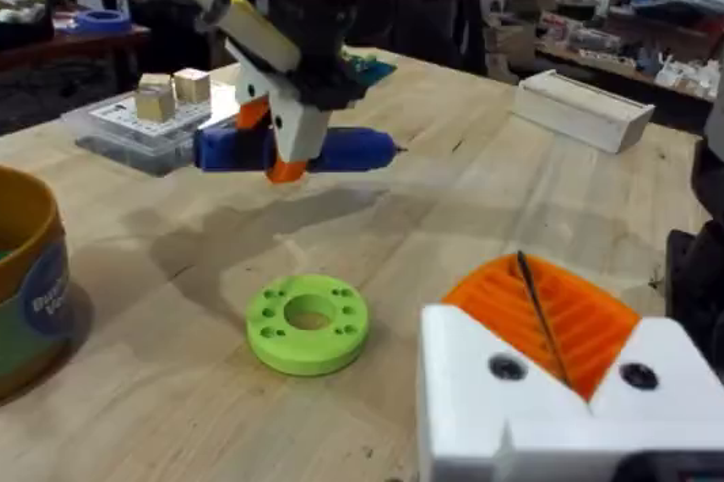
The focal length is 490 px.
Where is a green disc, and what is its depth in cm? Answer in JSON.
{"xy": [309, 310], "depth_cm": 38.0}
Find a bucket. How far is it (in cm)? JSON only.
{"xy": [21, 326], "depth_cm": 27.6}
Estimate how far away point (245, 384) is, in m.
0.326
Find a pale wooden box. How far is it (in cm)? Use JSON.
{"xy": [568, 106], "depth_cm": 74.3}
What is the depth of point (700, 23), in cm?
179.1
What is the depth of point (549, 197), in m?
0.591
